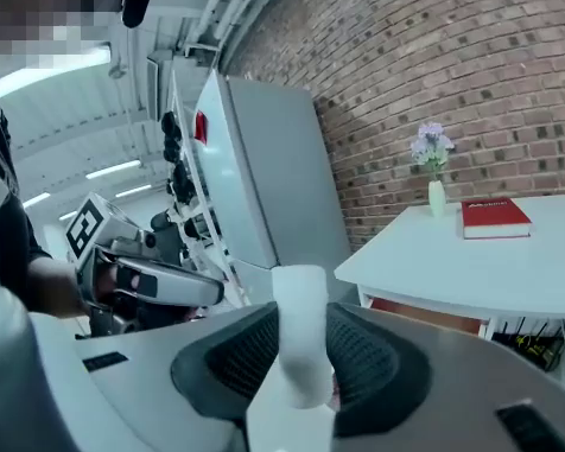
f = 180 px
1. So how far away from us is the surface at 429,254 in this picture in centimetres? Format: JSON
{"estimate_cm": 36.6}
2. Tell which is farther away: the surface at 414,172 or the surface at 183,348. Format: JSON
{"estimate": "surface at 414,172"}
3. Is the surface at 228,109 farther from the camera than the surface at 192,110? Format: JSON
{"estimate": false}
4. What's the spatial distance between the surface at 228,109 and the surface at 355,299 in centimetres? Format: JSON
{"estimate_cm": 137.5}
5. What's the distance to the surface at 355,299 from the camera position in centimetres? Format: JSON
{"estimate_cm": 118.9}
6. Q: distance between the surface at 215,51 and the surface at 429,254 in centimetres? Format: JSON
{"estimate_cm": 244.5}
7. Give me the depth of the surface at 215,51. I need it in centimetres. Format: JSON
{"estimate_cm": 137.1}
